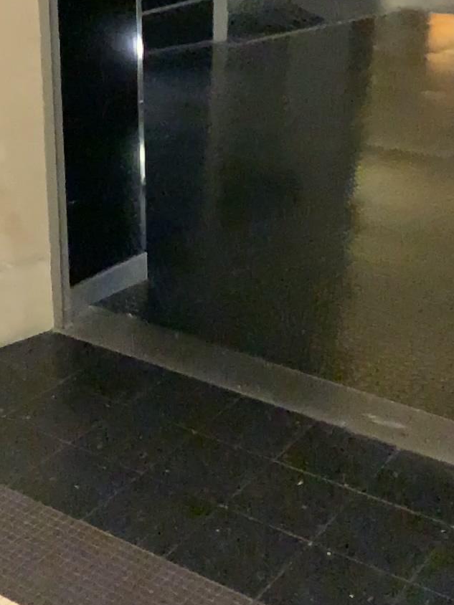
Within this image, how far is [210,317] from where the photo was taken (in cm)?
317

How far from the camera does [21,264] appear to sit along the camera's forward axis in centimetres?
293

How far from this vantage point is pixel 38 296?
3.00m

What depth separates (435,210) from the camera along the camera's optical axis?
153 inches

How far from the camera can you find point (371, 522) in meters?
2.30

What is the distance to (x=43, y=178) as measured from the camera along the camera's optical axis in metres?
2.87

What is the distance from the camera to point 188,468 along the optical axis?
8.10 ft

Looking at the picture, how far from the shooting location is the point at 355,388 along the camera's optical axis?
2807 mm

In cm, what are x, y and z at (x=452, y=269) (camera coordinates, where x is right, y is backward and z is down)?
(69, -353, -10)

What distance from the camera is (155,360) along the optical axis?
9.48 feet
